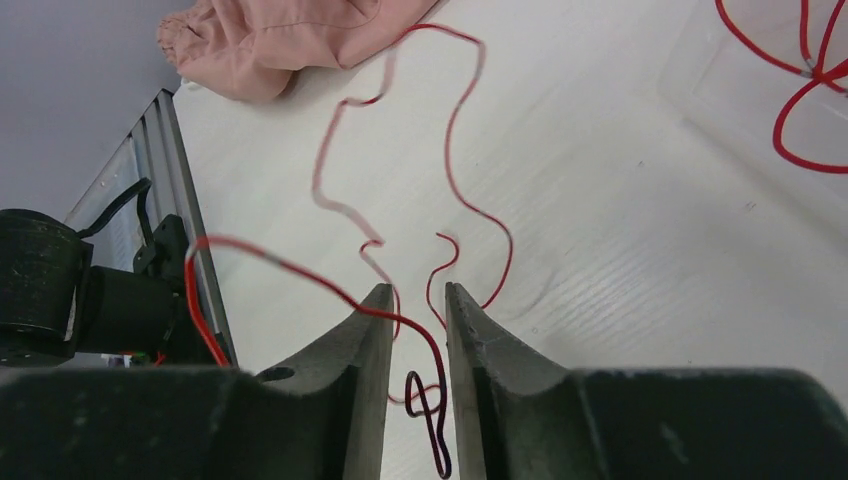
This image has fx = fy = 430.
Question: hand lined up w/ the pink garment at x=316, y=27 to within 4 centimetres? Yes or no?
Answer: No

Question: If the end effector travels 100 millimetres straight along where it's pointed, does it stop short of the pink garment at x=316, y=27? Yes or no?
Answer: Yes

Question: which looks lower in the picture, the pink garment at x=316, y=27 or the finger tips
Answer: The finger tips

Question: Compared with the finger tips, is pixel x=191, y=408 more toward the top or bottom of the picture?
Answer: Bottom

